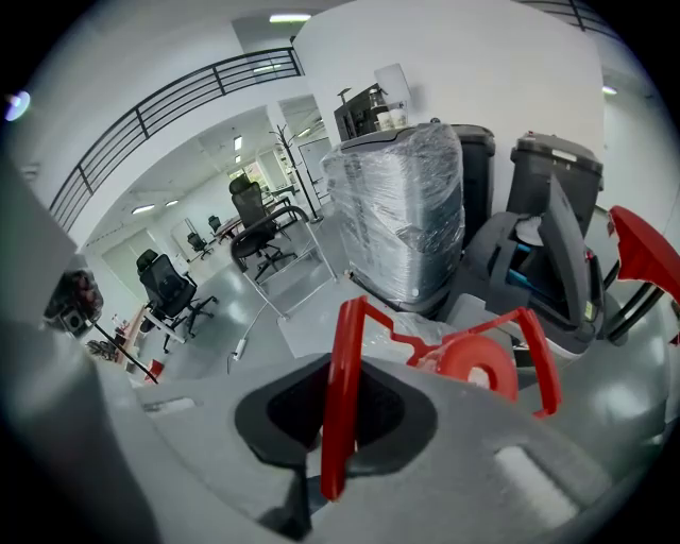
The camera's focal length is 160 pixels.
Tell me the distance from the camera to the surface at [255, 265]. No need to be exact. 237 centimetres
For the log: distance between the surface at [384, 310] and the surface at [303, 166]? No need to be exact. 325 centimetres
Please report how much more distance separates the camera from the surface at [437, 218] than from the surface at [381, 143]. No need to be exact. 13 centimetres
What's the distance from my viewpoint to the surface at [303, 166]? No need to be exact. 287 centimetres
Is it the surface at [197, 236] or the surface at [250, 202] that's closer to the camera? the surface at [250, 202]
